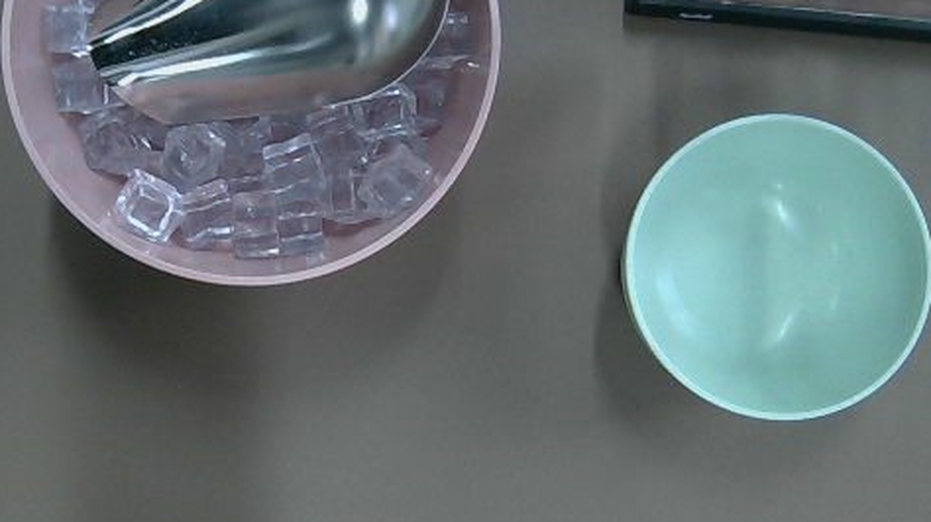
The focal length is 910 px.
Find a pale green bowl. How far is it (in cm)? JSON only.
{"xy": [776, 265], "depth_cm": 44.4}
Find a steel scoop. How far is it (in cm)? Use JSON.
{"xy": [305, 4], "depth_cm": 34.8}
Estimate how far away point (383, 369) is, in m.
0.449
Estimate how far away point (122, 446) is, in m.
0.447
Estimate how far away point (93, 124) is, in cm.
39.5
